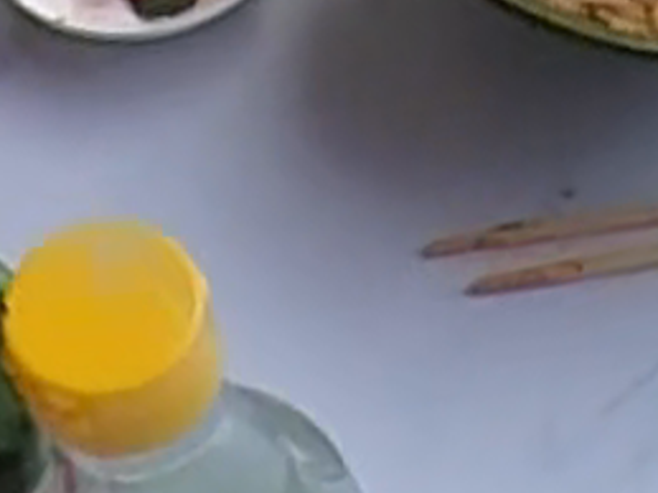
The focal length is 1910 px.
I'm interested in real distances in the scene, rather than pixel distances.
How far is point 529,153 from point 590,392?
82 mm

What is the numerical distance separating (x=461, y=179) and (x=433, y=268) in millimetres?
31

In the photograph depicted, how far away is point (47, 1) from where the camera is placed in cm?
61.4

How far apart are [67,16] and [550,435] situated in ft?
0.686

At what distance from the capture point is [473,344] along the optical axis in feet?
1.807

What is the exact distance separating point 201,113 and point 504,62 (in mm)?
95

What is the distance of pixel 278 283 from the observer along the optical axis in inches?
21.94

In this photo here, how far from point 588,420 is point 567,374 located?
0.015m

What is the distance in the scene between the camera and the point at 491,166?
0.578 m

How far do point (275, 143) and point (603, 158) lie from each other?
0.100 meters

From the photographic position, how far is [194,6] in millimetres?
610

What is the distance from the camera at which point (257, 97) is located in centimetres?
59.0

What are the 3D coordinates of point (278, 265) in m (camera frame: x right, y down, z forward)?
(-0.015, 0.005, 0.562)

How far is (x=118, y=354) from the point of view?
27.4 centimetres

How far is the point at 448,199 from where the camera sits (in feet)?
1.877

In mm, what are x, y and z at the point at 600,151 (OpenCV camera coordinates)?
(83, -29, 578)

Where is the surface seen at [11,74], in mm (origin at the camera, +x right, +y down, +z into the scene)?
(-99, -54, 611)

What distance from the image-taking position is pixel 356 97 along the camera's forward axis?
0.594 metres
